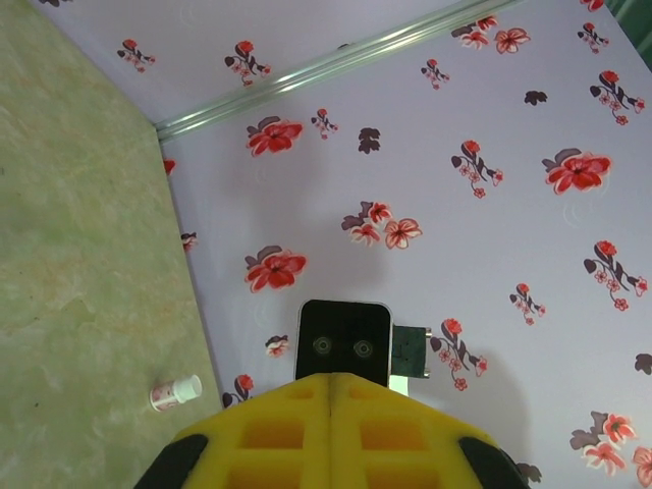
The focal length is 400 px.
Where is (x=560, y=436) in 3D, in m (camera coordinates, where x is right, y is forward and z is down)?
(0.365, 0.616, 0.299)

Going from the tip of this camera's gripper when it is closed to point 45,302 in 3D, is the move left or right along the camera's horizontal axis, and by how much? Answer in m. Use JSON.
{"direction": "left", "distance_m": 0.252}

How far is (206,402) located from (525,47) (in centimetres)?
86.5

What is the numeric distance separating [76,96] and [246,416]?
616 millimetres

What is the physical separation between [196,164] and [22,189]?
45.5 cm

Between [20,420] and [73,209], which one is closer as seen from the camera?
[20,420]

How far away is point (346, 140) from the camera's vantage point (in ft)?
2.594

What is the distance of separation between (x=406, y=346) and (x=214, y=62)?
712 millimetres

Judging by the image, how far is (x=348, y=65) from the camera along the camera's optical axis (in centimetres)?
82.0

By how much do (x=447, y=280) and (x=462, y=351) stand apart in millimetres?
122

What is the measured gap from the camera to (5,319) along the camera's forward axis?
0.310 metres

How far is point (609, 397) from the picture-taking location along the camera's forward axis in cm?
61.8

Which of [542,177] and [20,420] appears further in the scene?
[542,177]

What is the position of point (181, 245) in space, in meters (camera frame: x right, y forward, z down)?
(-0.256, 0.708, 0.001)

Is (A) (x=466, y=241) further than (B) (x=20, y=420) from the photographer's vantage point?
Yes

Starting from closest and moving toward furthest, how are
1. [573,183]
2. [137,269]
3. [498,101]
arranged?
1. [137,269]
2. [573,183]
3. [498,101]

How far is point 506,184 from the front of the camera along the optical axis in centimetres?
72.8

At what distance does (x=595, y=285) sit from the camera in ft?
2.178

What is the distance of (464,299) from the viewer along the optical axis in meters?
0.689

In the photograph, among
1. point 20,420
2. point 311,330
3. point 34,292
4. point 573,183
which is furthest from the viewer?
point 573,183

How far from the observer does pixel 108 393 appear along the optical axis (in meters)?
0.390

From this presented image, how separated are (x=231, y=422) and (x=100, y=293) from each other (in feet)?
1.430

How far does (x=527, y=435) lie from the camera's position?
624 mm

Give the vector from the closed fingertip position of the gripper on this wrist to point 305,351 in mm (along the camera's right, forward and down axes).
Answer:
(-10, 76, 16)

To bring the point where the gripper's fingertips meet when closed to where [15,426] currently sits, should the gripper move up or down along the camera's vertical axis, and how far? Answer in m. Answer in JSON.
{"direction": "down", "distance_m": 0.102}

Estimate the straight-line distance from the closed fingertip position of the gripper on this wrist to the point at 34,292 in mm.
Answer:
358

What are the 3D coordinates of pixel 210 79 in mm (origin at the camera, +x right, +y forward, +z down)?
(-222, 766, -316)
